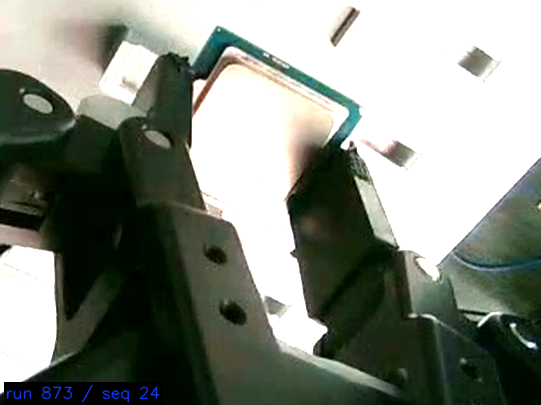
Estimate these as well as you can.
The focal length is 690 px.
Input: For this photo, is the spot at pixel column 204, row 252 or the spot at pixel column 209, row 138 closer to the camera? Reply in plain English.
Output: In the depth comparison of the spot at pixel column 204, row 252 and the spot at pixel column 209, row 138, the closer one is the spot at pixel column 204, row 252.
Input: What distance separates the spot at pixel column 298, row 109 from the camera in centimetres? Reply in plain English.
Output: The depth of the spot at pixel column 298, row 109 is 14.7cm.
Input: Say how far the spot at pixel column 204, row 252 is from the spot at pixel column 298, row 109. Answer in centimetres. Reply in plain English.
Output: The distance from the spot at pixel column 204, row 252 to the spot at pixel column 298, row 109 is 6.5cm.
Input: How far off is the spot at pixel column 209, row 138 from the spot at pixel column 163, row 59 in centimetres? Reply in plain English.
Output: The segment joining the spot at pixel column 163, row 59 and the spot at pixel column 209, row 138 has a length of 1.9cm.
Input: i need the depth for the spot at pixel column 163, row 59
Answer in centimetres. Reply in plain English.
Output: Looking through the camera, the spot at pixel column 163, row 59 is about 14.4cm away.
